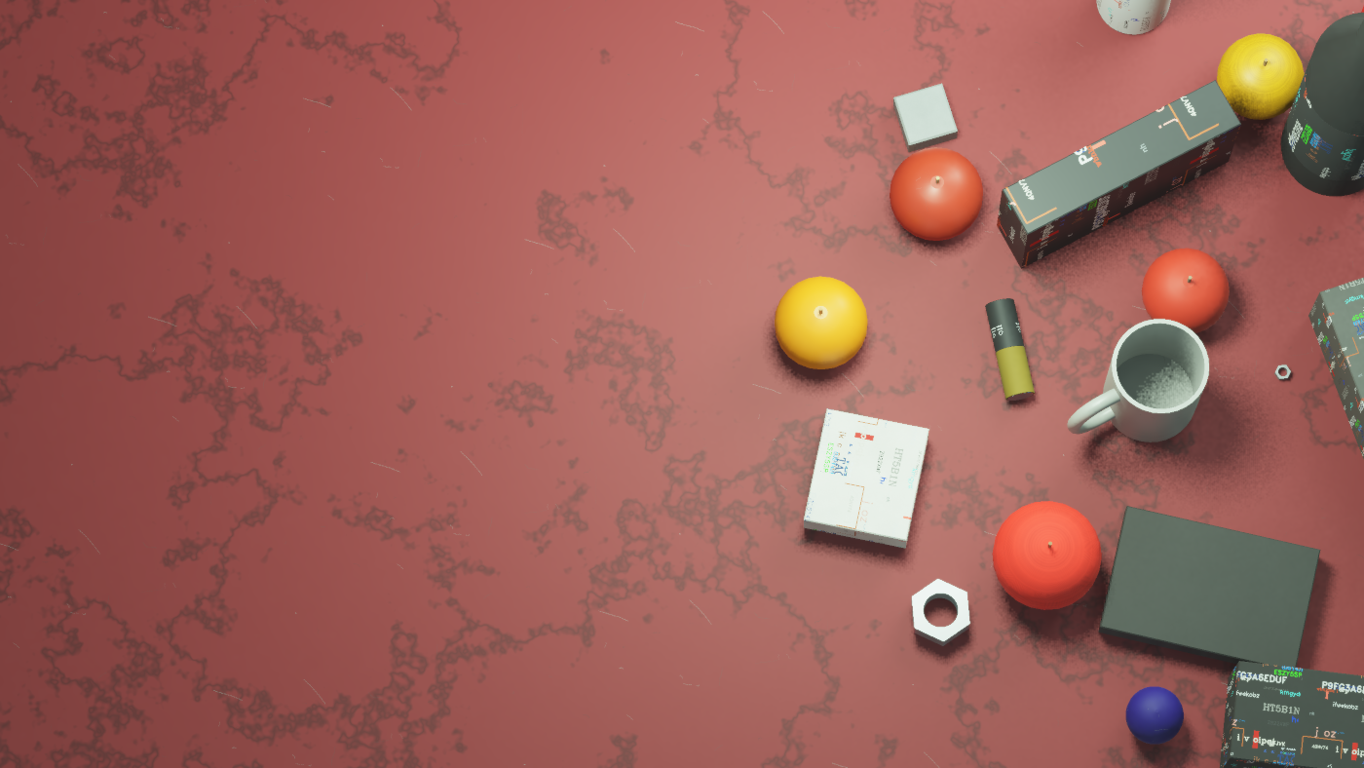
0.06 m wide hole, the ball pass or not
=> yes
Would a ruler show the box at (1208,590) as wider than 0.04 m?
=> yes
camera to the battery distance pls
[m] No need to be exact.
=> It's about 2.7 m away.
